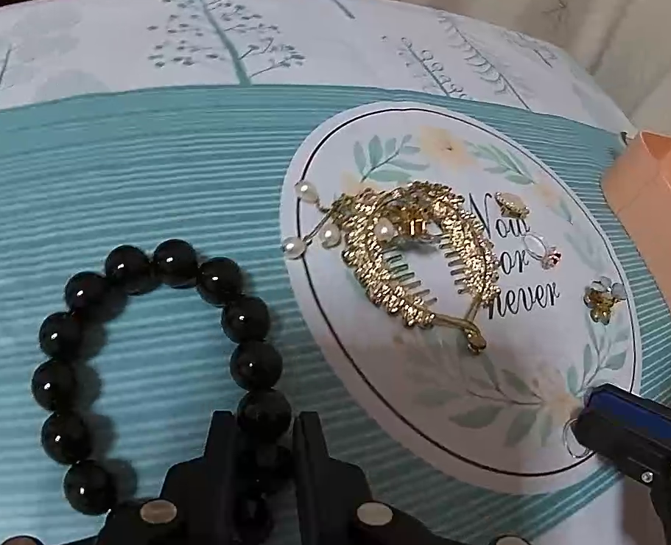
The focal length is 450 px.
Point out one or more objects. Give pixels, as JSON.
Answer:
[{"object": "black bead bracelet", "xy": [141, 373]}]

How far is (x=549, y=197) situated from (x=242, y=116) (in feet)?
0.576

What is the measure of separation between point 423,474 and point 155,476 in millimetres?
83

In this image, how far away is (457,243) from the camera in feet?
0.627

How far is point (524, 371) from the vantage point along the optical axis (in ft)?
0.558

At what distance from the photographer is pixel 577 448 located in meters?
0.160

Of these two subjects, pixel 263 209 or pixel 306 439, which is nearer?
pixel 306 439

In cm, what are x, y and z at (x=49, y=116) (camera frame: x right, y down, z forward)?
(-12.4, -7.4, 16.6)

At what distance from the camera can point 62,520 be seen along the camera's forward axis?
9.3cm

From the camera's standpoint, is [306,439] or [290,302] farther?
[290,302]

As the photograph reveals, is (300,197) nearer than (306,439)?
No

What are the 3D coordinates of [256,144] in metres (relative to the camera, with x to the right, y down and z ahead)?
(-0.033, -0.056, 0.189)

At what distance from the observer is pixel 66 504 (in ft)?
0.315

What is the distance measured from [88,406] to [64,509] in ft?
0.104

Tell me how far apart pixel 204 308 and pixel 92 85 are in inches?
5.28

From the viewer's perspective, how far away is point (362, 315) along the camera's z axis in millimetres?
159

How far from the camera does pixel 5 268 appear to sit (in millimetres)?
125

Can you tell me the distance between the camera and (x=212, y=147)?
0.593 feet
